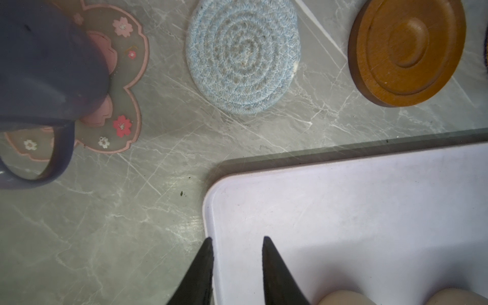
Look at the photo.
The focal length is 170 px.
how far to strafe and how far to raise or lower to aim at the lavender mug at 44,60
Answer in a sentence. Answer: To point right at the lavender mug at 44,60, I need to shift 10.3 cm to the left and 8.7 cm up.
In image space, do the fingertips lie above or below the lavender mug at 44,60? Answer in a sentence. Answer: In the frame, the fingertips are below the lavender mug at 44,60.
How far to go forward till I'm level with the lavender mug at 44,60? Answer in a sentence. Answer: The approach depth from the fingertips to the lavender mug at 44,60 is about 4.3 cm.
